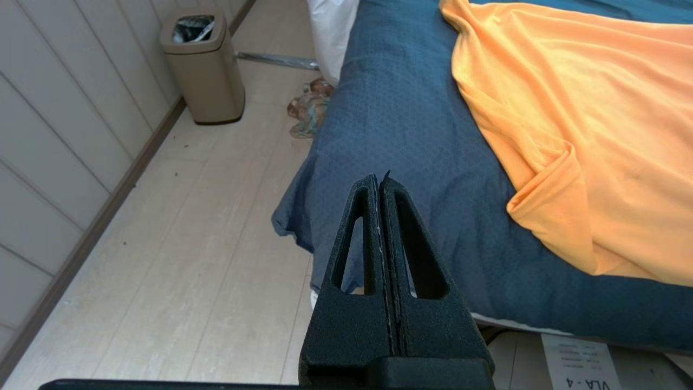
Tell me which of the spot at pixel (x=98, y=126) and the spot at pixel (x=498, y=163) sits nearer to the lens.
Should be the spot at pixel (x=498, y=163).

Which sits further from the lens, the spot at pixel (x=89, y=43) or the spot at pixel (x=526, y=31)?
The spot at pixel (x=89, y=43), by depth.

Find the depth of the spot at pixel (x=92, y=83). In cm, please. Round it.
94 centimetres from the camera.

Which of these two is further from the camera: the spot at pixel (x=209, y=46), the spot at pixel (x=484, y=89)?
The spot at pixel (x=209, y=46) sits farther back.

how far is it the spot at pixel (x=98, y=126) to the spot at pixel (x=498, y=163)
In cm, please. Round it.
That's roughly 106 centimetres.

